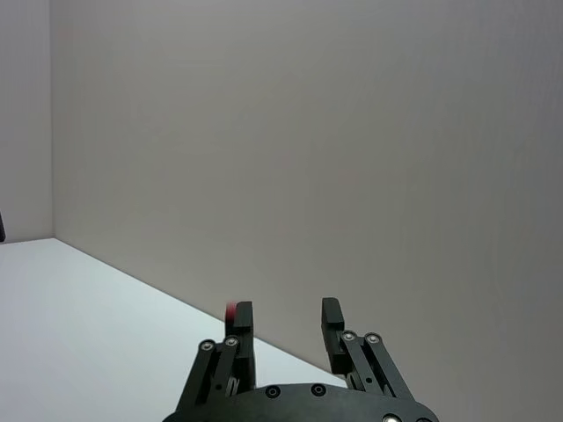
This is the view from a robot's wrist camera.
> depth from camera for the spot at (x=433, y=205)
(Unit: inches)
It's roughly 13.0 in from the lens.
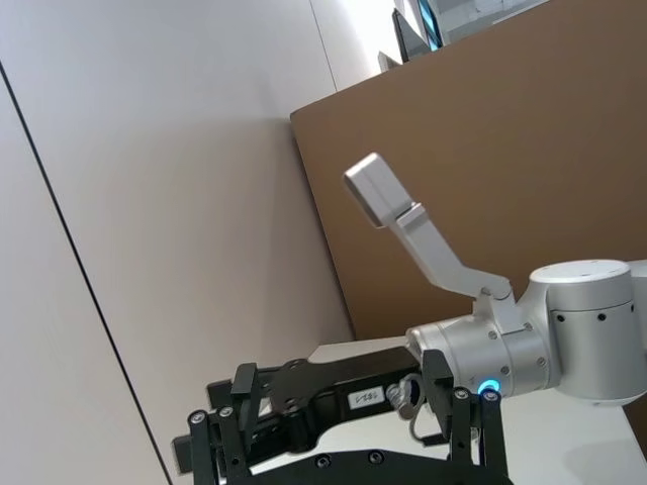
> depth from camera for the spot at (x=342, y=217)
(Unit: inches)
It's roughly 36.2 in from the lens.
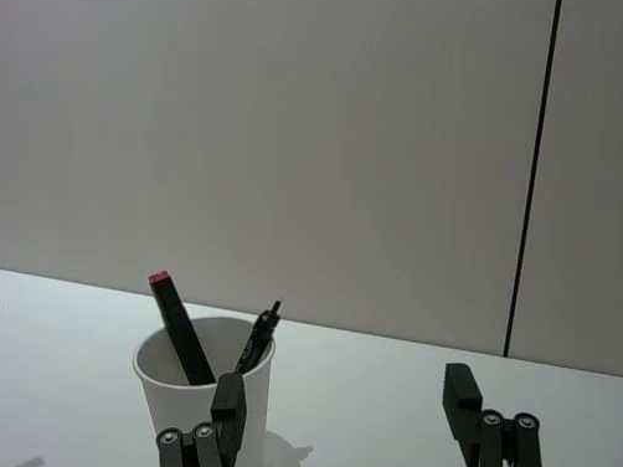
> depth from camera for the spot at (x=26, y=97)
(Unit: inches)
It's roughly 23.9 in from the lens.
